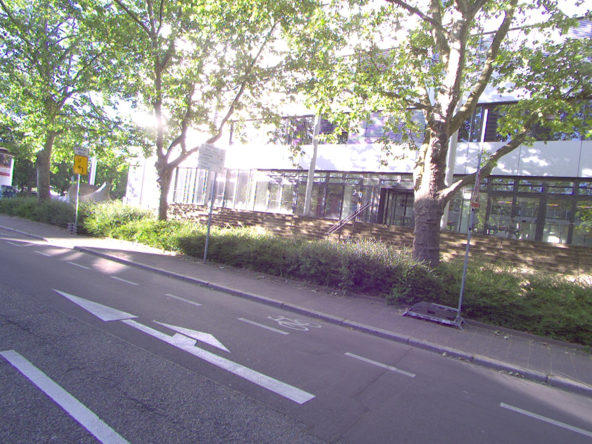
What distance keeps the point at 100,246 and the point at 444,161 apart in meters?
11.3

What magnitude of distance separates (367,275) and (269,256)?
3.11 metres

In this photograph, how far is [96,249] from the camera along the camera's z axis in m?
12.1

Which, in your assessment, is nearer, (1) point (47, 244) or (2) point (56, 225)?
(1) point (47, 244)

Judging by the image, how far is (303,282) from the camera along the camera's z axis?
32.0 ft

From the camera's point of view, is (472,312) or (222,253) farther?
(222,253)

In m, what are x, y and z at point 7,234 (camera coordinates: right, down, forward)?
(-10.82, 0.46, 14.31)

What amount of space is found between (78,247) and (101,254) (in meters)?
1.38

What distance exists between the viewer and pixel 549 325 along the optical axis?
6523mm

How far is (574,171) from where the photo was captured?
16.7 metres

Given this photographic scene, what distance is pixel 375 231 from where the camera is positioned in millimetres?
17148

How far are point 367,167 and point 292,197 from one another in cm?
1002

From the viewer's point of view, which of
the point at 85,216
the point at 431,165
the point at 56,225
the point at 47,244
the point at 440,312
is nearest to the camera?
the point at 440,312

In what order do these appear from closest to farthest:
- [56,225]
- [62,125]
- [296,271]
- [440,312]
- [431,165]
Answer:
[440,312] < [431,165] < [296,271] < [56,225] < [62,125]

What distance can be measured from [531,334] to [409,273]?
8.37ft

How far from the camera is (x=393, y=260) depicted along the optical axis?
893cm

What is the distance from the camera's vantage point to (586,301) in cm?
712

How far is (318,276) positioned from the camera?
952 cm

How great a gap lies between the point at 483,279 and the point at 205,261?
7.80m

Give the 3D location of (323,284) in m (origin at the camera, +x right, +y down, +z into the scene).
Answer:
(0.71, 1.54, 9.32)

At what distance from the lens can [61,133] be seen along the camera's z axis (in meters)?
20.7

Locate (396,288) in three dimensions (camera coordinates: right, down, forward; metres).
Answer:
(2.29, 1.45, 8.19)

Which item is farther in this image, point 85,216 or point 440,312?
point 85,216
